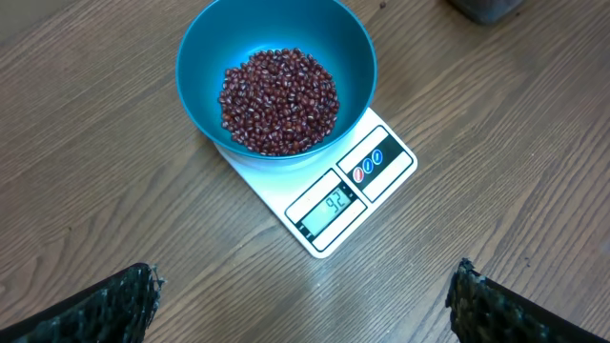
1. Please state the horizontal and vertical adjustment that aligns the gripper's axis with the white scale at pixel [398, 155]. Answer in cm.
You'd move 9.8 centimetres to the right and 5.7 centimetres down.
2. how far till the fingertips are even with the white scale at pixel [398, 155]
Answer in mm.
About 233 millimetres along the axis.
